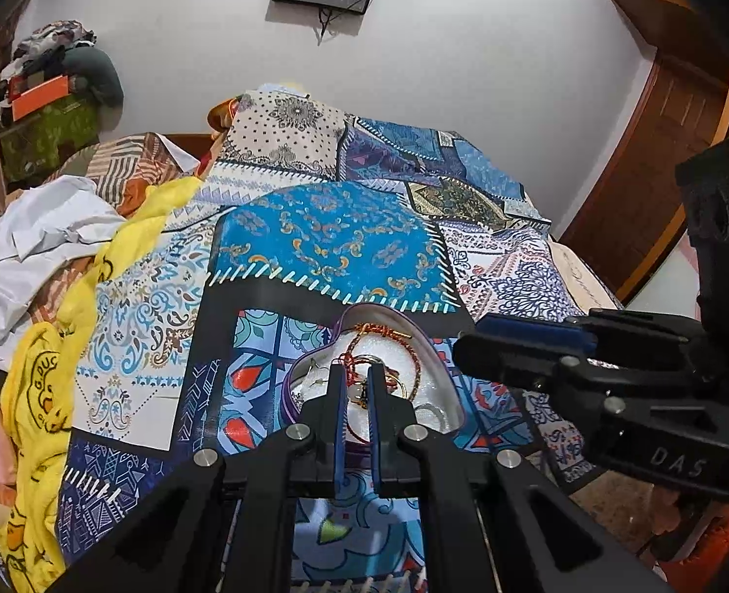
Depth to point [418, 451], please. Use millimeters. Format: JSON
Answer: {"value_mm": 72}
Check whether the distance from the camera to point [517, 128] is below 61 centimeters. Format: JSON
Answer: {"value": false}
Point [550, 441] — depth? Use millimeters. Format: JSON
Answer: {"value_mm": 144}
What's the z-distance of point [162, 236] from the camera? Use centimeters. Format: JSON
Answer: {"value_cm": 28.9}
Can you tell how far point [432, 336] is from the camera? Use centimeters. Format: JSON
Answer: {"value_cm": 23.4}
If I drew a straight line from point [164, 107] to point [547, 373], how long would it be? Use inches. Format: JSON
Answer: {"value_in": 65.4}
